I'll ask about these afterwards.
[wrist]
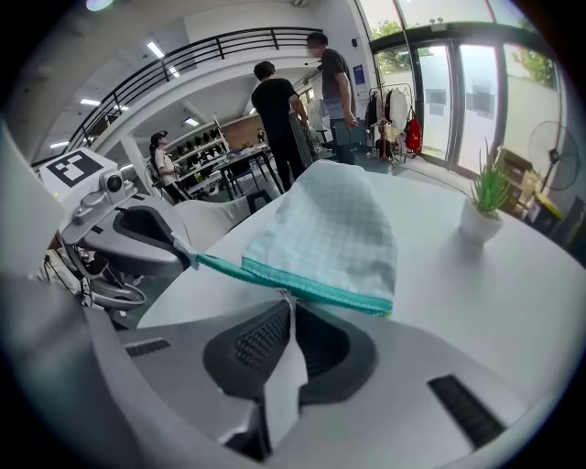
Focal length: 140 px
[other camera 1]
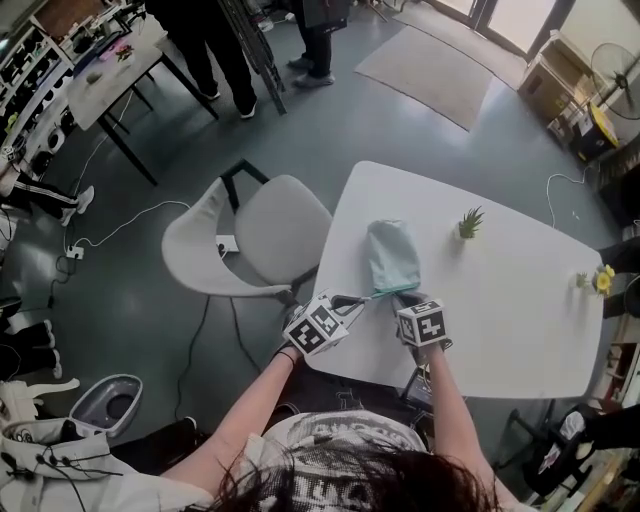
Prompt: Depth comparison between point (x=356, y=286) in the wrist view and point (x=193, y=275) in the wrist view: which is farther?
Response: Point (x=193, y=275) in the wrist view

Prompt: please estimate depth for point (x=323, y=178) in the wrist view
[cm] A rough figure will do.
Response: Approx. 16 centimetres

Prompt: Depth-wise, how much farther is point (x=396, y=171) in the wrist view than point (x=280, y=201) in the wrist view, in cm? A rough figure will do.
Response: Approx. 165 centimetres

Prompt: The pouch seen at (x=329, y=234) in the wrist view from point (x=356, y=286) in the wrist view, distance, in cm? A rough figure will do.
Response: Approx. 5 centimetres

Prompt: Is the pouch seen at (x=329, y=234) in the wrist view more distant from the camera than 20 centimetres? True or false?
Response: False

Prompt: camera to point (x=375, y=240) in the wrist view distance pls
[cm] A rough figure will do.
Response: Approx. 12 centimetres

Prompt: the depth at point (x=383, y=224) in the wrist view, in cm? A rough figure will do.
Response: Approx. 12 centimetres

